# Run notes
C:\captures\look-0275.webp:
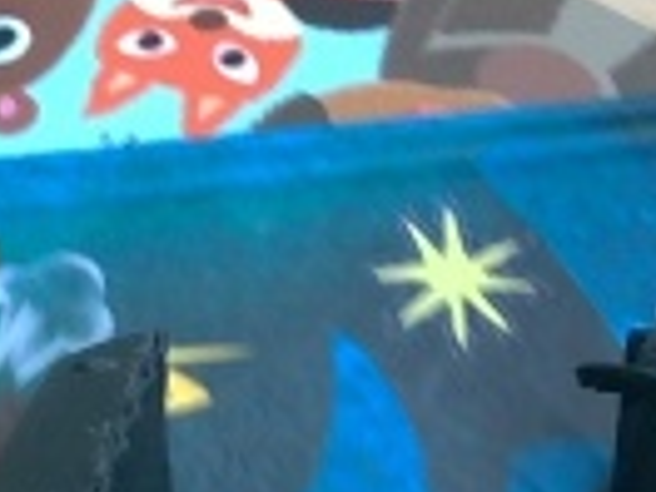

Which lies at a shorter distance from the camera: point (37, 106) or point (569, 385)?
Point (569, 385)
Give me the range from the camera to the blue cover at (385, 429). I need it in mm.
116 millimeters
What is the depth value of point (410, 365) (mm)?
120 millimeters
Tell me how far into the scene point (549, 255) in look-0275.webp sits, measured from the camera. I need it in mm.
128 millimeters
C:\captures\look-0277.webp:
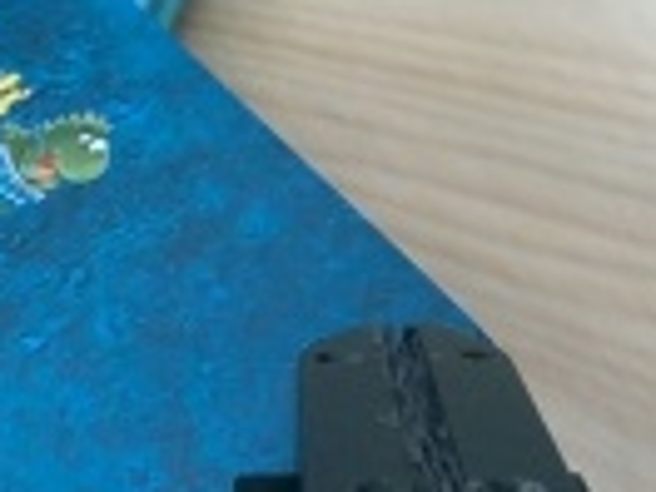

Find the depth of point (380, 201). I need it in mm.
160 millimeters
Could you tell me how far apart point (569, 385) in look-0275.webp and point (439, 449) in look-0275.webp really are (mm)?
16 millimeters
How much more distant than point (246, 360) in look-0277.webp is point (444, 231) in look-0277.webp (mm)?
57 millimeters
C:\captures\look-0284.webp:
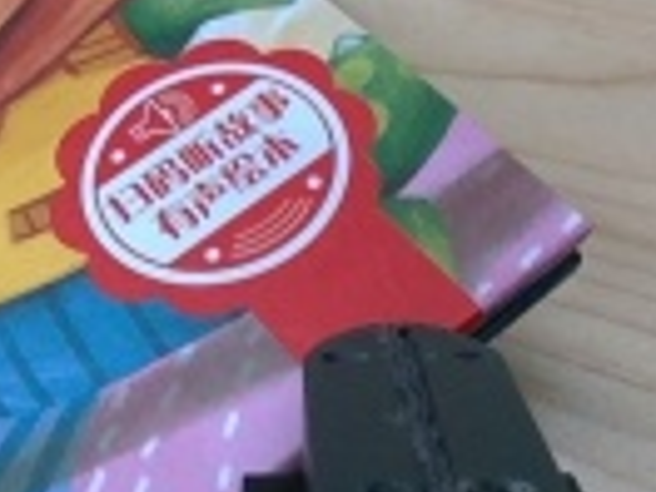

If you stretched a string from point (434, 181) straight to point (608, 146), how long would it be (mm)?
46 millimeters
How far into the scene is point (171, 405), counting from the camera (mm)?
102 millimeters
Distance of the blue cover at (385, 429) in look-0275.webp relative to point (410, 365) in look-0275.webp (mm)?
9 millimeters
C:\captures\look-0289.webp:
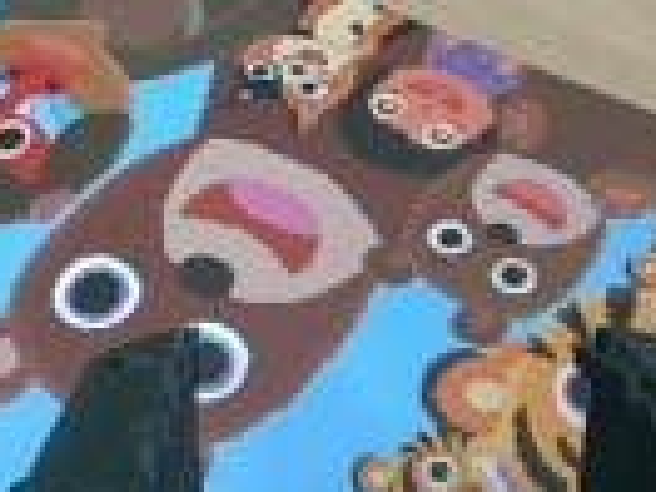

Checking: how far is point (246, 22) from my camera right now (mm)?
170 millimeters
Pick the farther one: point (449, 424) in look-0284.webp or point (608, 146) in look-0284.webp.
Point (608, 146) in look-0284.webp
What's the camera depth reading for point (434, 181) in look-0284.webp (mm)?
119 millimeters
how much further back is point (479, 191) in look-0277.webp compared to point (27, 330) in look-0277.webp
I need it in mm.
60 millimeters
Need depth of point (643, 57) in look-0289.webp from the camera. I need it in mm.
189 millimeters
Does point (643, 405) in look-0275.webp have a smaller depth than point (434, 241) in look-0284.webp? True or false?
True
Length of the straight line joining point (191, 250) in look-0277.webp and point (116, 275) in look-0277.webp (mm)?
8 millimeters
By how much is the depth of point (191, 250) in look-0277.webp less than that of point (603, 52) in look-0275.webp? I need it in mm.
50 millimeters
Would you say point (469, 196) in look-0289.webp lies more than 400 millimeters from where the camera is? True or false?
False
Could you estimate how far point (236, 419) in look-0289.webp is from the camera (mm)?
127 millimeters
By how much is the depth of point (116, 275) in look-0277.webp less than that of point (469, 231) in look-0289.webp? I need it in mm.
36 millimeters
